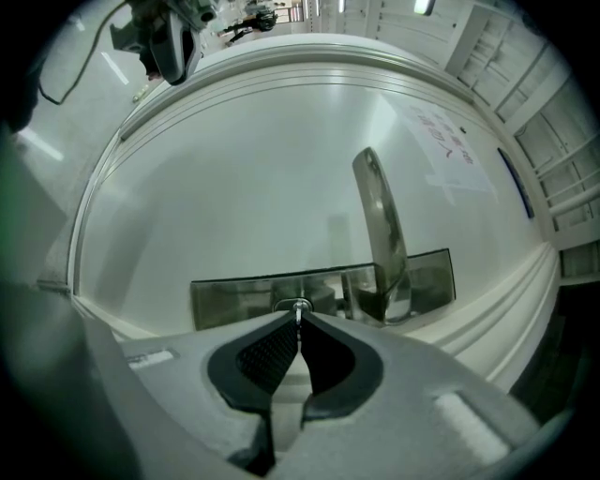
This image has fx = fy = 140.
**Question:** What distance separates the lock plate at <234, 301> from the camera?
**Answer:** about 0.134 m

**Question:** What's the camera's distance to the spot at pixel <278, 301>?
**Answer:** about 0.132 m

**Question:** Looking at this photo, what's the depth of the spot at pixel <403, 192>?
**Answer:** about 0.158 m

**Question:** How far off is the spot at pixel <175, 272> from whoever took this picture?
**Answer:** about 0.153 m

